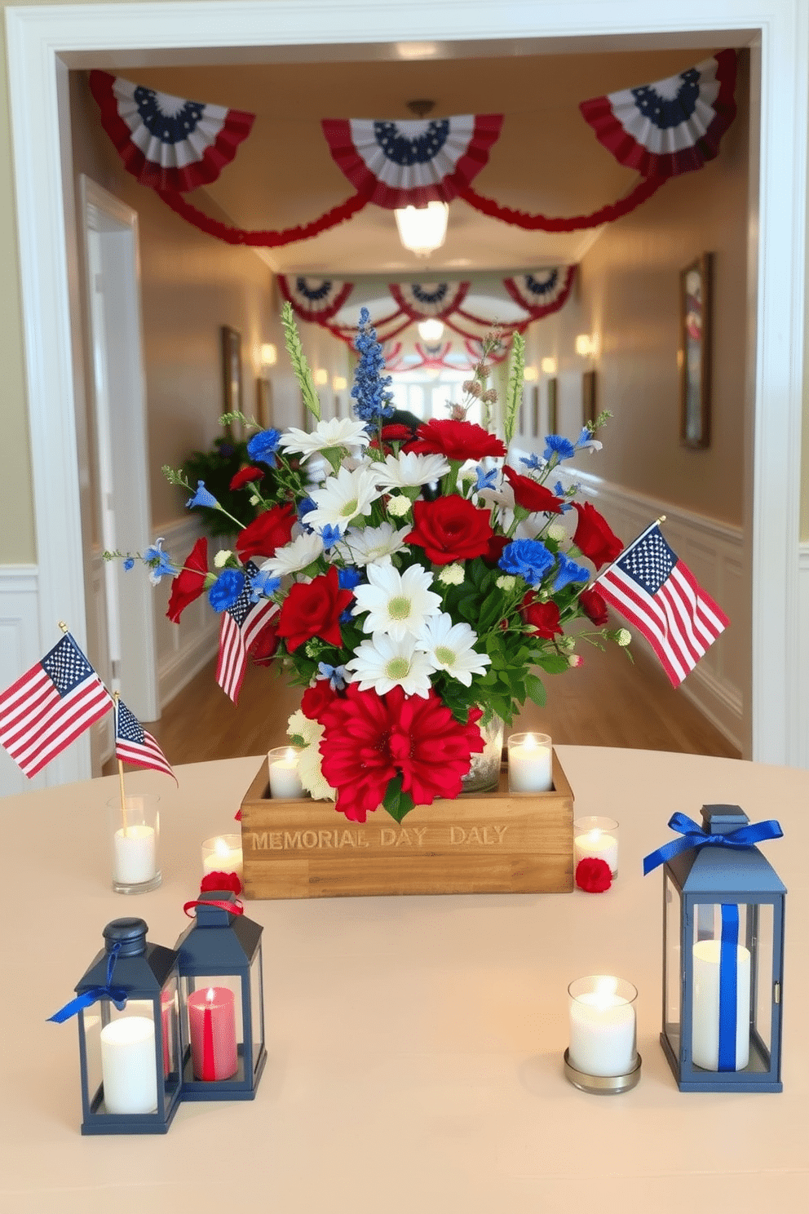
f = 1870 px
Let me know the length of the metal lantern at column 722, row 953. 0.2 m
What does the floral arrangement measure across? 0.5 m
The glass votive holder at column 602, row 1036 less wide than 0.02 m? no
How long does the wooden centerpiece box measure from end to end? 0.3 m
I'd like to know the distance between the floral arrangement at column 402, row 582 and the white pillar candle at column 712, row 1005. 0.5 m
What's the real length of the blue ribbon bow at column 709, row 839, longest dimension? 0.1 m
